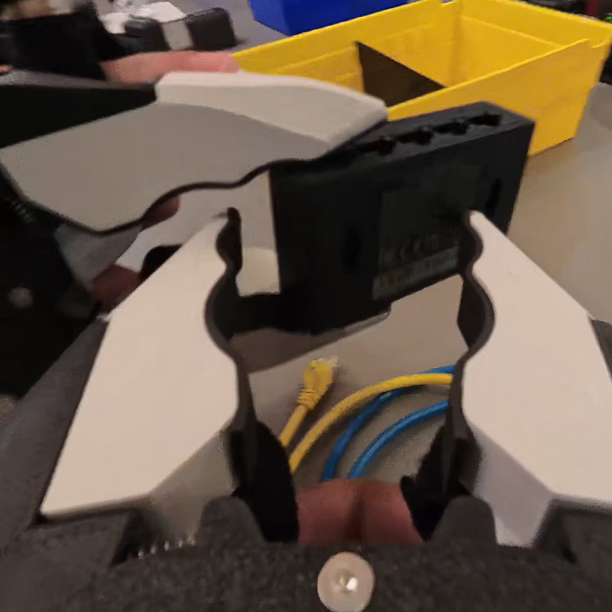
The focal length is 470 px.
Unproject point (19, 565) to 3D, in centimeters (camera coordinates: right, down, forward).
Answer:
(-3.2, 2.9, 6.2)

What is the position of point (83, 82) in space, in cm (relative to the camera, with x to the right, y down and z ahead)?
(-4.9, -5.1, 10.7)

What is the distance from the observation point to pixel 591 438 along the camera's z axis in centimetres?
6.7

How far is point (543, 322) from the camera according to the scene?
0.086m

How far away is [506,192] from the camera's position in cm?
14.8

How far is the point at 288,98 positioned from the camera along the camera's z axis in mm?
110

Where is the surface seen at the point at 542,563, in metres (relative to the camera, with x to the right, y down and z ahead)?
(0.026, 0.028, 0.052)

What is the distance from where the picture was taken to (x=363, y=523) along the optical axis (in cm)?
22.5

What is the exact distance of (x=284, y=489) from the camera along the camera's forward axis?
0.678 feet

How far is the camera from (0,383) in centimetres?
15.5

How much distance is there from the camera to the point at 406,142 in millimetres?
131

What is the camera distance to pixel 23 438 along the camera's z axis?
3.01 inches
